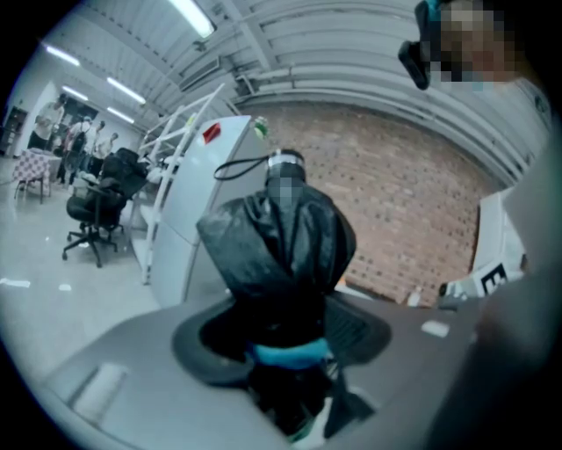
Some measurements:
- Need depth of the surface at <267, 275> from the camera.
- 8 cm, roughly.
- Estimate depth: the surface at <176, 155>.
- I'd estimate 82 cm.
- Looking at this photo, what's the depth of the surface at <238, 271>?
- Its depth is about 9 cm.
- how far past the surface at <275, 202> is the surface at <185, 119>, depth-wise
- My estimate is 121 cm.
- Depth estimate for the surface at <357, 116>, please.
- 104 cm or so.
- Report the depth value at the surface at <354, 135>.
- That's 103 cm.
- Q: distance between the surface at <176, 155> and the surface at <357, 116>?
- Approximately 174 cm.
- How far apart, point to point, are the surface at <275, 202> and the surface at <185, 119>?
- Estimated: 231 cm.
